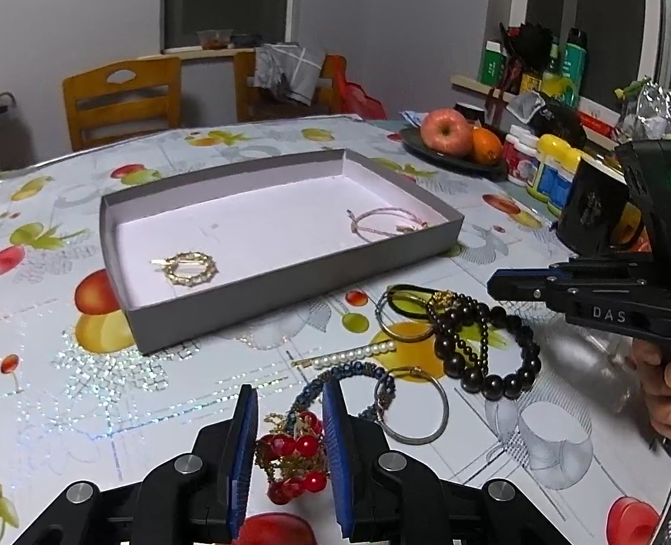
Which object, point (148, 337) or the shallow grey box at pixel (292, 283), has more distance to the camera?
The shallow grey box at pixel (292, 283), it's more distant.
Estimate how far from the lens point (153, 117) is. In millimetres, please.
1037 mm.
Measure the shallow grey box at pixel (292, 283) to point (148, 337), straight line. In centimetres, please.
That's roughly 9.7 cm.
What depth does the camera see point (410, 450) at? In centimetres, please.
Around 17.0 cm.
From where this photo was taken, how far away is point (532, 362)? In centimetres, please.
Roughly 21.6 cm from the viewpoint.
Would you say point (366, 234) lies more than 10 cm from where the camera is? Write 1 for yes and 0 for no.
1
